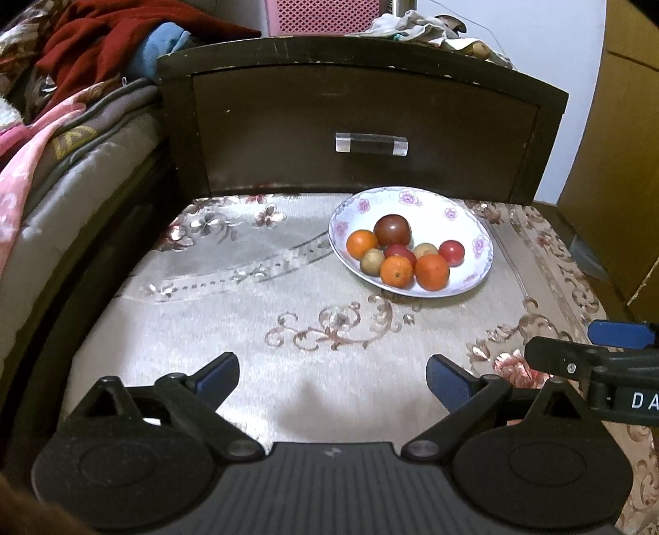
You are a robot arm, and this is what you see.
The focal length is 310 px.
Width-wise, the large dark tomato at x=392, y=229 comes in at 0.039 m.
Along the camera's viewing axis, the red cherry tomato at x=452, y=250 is 0.305 m out.
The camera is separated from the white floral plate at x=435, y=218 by 0.364 m.
